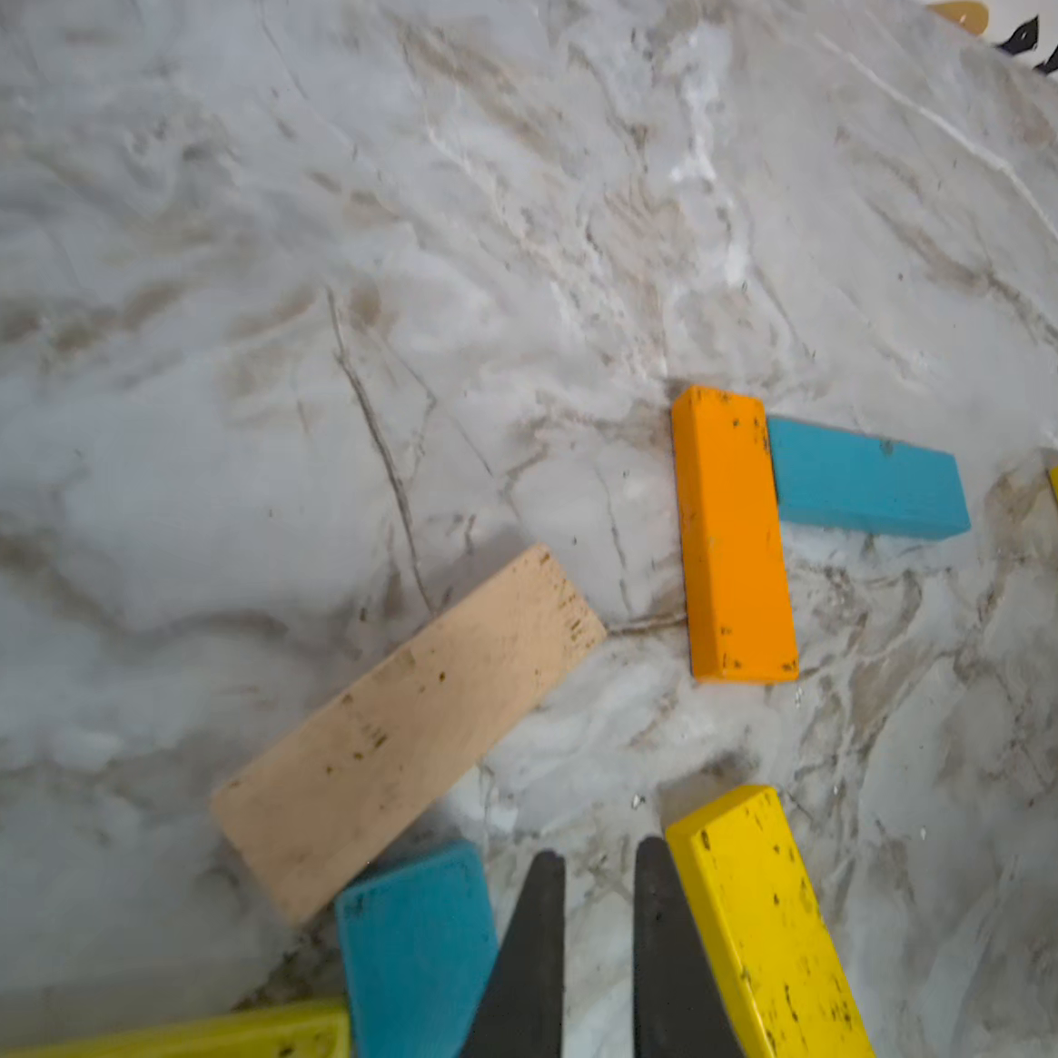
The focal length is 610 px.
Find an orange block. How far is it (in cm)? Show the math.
Pixel: (730, 526)
Endpoints: (720, 392), (747, 681)
Apparent size = √((747 - 720)² + (681 - 392)²) = 290 px
Actual size ≈ 8.7 cm
Distance = focal length × actual size / apparent size = 610 × 8.7 / 290 = 18.3 cm
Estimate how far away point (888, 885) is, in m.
0.186
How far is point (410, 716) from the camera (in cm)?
13.7
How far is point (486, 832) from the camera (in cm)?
14.9
